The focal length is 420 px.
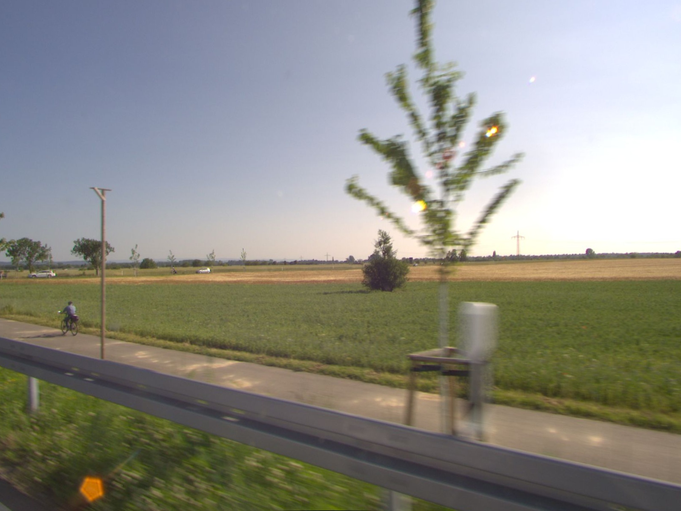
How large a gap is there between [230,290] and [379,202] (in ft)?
139

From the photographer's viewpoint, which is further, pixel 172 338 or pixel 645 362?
pixel 172 338

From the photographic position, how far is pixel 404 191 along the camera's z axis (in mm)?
4458

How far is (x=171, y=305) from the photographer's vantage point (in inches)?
1263

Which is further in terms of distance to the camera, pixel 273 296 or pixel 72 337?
pixel 273 296

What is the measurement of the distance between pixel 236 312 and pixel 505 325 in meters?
16.1

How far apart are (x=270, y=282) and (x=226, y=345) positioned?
4333cm

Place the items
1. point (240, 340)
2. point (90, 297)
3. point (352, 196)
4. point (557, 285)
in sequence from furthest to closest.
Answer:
point (557, 285) → point (90, 297) → point (240, 340) → point (352, 196)

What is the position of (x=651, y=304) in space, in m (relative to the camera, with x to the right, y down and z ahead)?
(19.73, 2.99, 27.24)

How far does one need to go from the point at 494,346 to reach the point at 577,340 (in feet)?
11.3

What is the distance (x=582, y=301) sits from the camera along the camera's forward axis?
29894 mm

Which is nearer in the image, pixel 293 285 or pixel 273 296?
pixel 273 296

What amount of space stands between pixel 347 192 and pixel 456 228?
1374mm

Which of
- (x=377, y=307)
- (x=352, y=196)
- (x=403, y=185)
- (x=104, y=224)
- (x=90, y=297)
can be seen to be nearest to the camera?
(x=403, y=185)

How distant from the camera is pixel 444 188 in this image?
453 centimetres

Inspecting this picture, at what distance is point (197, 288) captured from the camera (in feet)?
162

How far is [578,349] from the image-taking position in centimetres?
1478

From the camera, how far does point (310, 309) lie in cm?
2817

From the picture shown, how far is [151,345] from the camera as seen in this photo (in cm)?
1824

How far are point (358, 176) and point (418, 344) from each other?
12.4m

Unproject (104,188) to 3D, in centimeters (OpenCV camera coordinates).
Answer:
(-515, -140, 894)

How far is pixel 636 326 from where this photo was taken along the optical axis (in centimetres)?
1858

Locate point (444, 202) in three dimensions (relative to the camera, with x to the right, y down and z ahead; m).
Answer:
(1.11, -0.54, 4.56)
